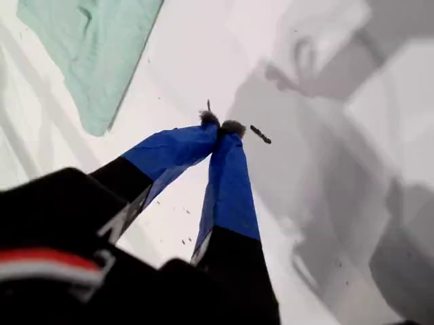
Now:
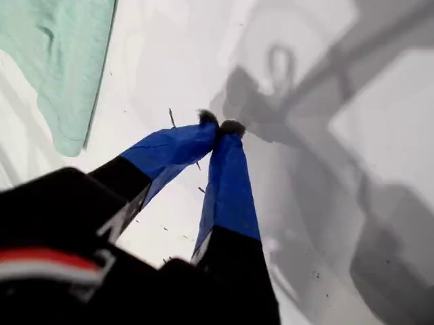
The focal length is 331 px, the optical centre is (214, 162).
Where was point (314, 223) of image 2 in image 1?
[341, 218]
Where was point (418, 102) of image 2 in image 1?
out of view
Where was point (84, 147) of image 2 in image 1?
[109, 129]
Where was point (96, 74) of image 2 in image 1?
[133, 60]
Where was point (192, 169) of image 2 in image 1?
hidden
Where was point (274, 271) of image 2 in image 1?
[295, 260]
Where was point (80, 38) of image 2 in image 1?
[121, 23]
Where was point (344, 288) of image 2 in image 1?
[363, 280]
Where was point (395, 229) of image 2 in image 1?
[419, 230]
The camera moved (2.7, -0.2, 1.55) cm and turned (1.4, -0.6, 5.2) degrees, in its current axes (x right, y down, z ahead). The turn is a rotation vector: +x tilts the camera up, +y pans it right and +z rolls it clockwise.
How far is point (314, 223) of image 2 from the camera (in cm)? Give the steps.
Same point in image 1: (341, 218)
Lens distortion: small
With the camera's turn undone = (341, 218) rotated by (-1.4, 0.6, -5.2) degrees = (350, 215)
Shift in x = 350 - 314 = 36 px
Pixels from centre = 350 - 214 = 136 px
Depth = (focal length * move right - pixels from centre * move ahead) / shift = (331 * 2.7 - 136 * 1.55) / 36 = (893.7 - 210.8) / 36 = 682.9 / 36 = 19.0 cm
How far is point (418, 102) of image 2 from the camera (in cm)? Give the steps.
Same point in image 1: out of view, so can't triangulate
Depth ~ 14.3 cm
